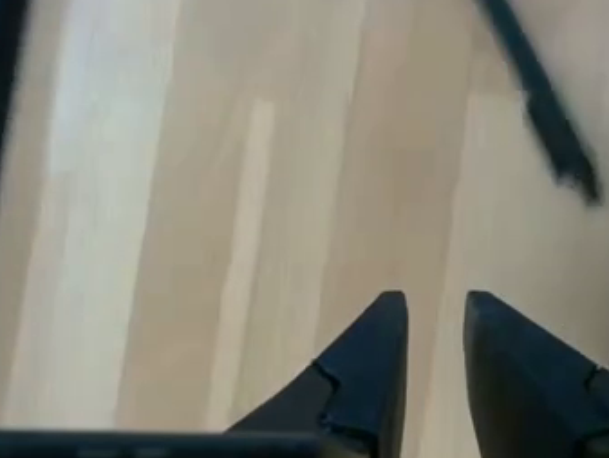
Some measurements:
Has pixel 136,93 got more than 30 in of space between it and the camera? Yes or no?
no
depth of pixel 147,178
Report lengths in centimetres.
27.9 cm
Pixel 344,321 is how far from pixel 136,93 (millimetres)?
149 mm
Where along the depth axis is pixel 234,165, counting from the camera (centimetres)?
25.8 cm
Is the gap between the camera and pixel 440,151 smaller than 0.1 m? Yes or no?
no
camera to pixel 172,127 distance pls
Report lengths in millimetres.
275 mm
